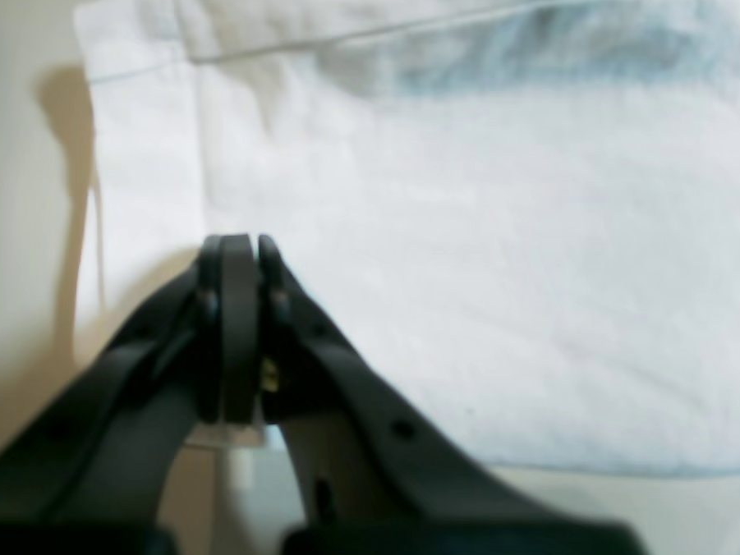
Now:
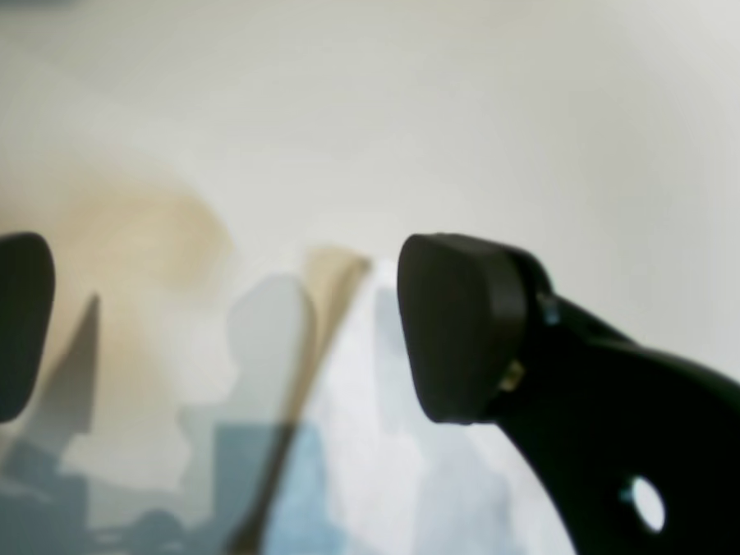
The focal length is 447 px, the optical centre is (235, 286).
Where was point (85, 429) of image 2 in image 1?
out of view
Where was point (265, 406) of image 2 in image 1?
out of view
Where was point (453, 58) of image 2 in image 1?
out of view
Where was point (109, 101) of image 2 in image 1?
out of view
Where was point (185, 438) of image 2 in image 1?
out of view
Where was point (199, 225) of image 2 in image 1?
out of view
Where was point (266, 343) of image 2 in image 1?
out of view
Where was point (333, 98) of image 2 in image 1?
out of view
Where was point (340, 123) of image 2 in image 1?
out of view
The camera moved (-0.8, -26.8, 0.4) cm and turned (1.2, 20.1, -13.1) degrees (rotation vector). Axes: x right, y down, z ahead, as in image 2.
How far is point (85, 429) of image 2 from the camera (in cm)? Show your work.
In image 1: out of view, so can't triangulate
Depth ≈ 14.5 cm
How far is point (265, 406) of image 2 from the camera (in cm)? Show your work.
In image 1: out of view, so can't triangulate
Depth ≈ 15.1 cm
